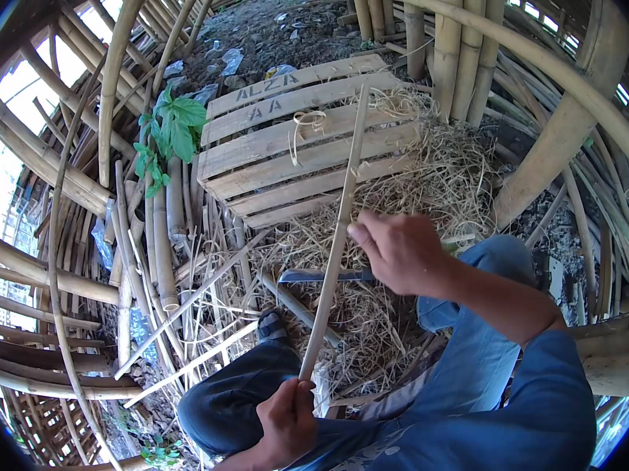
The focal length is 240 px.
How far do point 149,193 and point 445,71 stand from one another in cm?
132.8

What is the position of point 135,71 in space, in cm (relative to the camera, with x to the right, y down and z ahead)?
(-152.4, -136.2, 124.3)

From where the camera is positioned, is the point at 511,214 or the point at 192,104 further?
the point at 192,104

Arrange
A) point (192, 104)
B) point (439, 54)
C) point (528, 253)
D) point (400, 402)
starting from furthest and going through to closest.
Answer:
1. point (192, 104)
2. point (439, 54)
3. point (400, 402)
4. point (528, 253)

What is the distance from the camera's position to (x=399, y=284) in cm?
24.9

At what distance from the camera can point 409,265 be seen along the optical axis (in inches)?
9.50

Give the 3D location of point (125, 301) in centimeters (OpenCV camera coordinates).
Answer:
(-93.8, 34.2, 89.7)

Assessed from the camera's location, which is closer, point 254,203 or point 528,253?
point 528,253

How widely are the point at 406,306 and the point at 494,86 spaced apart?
4.280 feet

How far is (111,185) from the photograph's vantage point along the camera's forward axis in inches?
44.19

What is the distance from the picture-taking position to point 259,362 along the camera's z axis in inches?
20.04

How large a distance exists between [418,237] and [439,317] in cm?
39.1

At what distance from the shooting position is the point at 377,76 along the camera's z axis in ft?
1.863

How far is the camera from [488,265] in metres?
0.307

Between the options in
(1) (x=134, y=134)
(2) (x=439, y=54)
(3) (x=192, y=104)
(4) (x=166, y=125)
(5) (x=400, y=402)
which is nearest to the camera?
(5) (x=400, y=402)

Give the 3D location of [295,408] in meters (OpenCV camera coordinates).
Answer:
(-0.024, 0.208, 0.235)

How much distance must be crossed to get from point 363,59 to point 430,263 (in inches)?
27.35

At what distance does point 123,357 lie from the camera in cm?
84.8

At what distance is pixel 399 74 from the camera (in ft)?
3.509

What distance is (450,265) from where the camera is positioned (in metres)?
0.238

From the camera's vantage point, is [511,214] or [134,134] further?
[134,134]

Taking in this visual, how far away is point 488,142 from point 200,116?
1263 mm

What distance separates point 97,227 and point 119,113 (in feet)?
3.366
